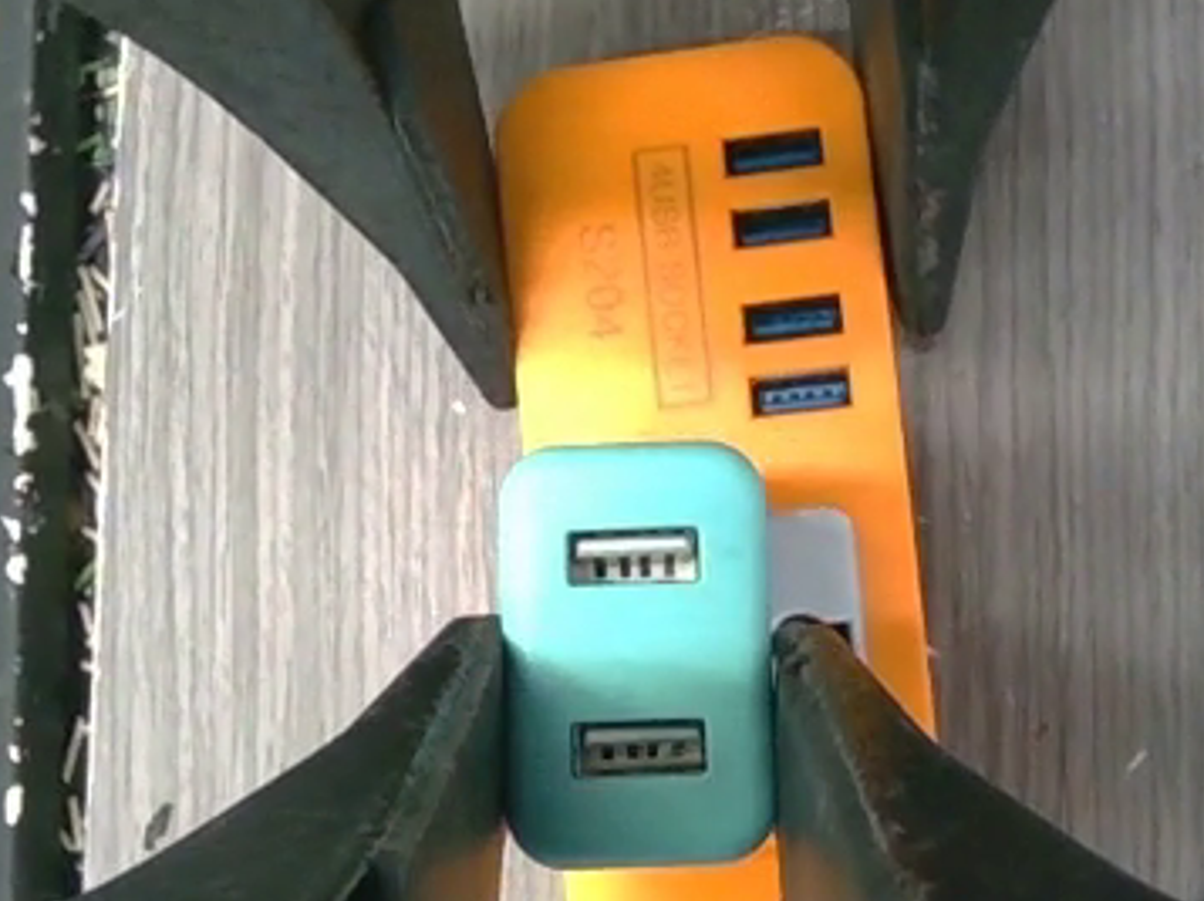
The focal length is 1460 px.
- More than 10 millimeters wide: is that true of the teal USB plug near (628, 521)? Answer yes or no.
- Yes
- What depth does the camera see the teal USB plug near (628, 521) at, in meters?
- Somewhere near 0.137 meters.
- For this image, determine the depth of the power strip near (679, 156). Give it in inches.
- Somewhere near 7.4 inches.
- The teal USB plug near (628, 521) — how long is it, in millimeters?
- That's around 39 millimeters.
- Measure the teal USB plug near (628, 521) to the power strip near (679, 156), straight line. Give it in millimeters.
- Just about 67 millimeters.
